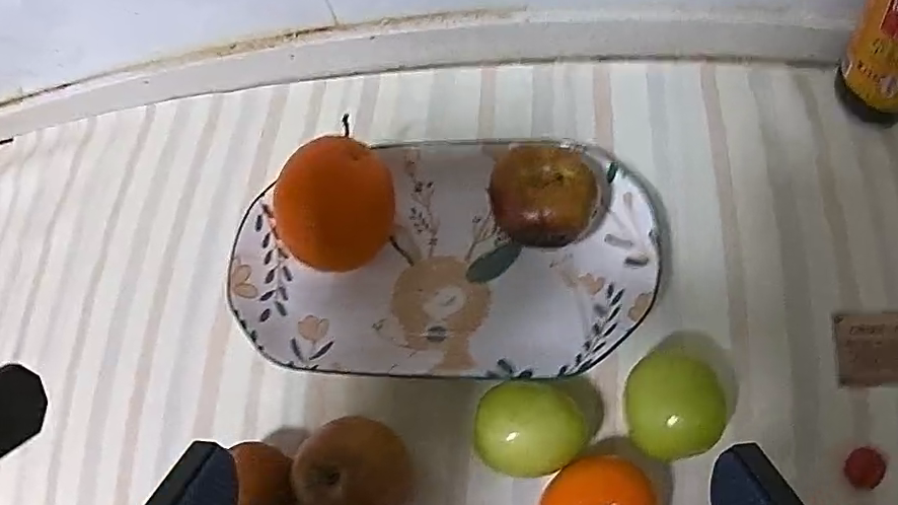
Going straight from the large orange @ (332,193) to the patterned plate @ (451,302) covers 0.099 metres.
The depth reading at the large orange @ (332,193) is 0.354 metres.
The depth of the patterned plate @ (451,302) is 0.387 metres.
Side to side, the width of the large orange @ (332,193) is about 0.074 metres.
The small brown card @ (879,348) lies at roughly 0.334 metres from the camera.
